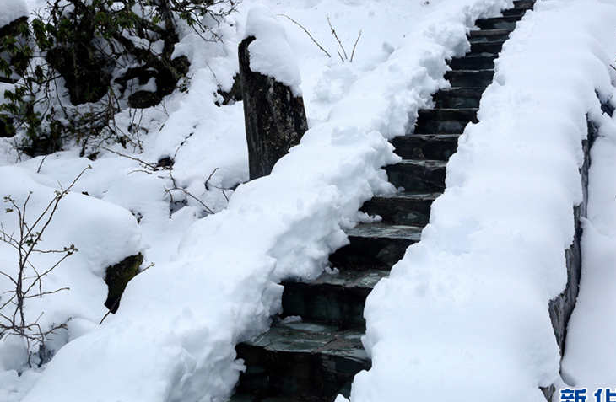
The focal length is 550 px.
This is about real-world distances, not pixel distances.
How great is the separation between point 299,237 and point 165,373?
1.06 metres

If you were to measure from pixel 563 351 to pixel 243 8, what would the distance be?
285 inches

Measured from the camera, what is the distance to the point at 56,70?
615 centimetres

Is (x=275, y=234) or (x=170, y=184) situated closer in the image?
(x=275, y=234)

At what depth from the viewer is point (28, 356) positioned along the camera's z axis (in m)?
3.01

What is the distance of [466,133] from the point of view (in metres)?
3.34

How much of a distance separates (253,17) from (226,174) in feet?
4.65

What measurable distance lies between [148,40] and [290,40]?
1.80 metres

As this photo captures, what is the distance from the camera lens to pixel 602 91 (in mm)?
3967

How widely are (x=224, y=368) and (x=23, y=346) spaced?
51.4 inches

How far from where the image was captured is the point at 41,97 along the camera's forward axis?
20.1 feet

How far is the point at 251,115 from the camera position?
4.13 metres

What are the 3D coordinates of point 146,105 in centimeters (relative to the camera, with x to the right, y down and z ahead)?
(-186, -110, 636)

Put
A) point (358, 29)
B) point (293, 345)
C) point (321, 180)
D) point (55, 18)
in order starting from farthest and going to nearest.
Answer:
point (358, 29) > point (55, 18) > point (321, 180) > point (293, 345)

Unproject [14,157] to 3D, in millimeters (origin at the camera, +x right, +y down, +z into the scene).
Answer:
(-3035, -454, 5730)

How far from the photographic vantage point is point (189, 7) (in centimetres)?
680

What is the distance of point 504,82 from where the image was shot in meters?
4.01

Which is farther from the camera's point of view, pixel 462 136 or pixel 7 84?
pixel 7 84

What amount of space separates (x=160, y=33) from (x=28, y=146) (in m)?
2.07

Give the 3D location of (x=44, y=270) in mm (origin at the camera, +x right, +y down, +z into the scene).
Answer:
(-1692, 450, 3543)

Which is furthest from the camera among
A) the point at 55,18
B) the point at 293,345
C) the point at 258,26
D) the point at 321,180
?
the point at 55,18

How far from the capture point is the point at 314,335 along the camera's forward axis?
2.54 metres

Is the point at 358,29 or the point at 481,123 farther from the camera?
the point at 358,29
